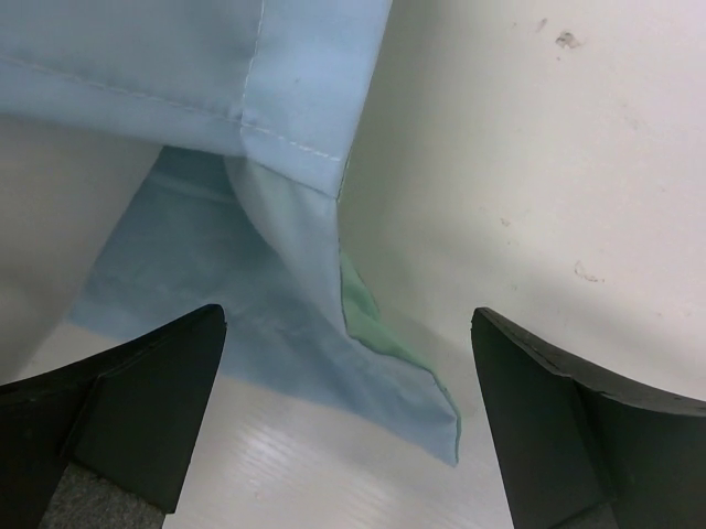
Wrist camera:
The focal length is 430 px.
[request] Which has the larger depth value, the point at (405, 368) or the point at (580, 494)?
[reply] Looks like the point at (405, 368).
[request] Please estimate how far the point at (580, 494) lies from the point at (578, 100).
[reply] About 196 millimeters apart.
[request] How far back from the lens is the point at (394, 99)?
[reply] 218 millimeters, roughly.
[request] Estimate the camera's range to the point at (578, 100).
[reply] The camera is 214 millimeters from the point at (578, 100).
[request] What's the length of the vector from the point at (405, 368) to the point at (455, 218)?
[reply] About 78 millimeters apart.
